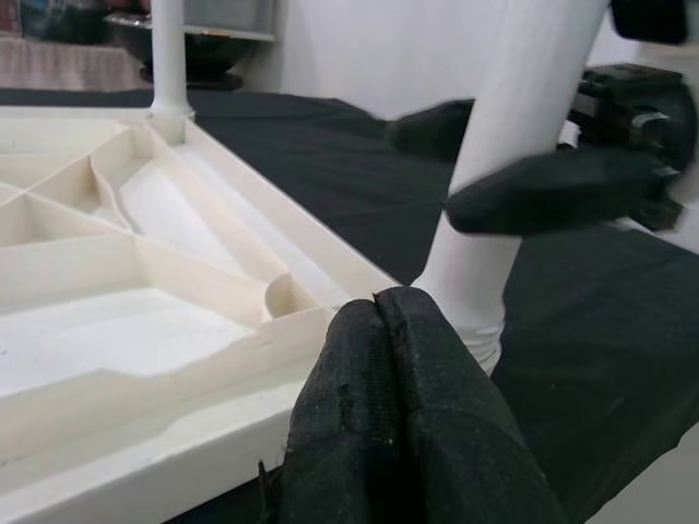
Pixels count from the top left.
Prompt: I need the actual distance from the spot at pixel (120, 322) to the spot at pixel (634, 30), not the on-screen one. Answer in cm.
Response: About 27.3 cm

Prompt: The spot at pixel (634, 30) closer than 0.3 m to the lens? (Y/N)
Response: Y

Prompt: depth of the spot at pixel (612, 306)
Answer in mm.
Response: About 367 mm

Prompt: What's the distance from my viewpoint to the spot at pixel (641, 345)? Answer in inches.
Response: About 12.7 in

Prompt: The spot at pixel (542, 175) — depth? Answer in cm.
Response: About 14.3 cm

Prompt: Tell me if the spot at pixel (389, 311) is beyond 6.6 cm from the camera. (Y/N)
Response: Y

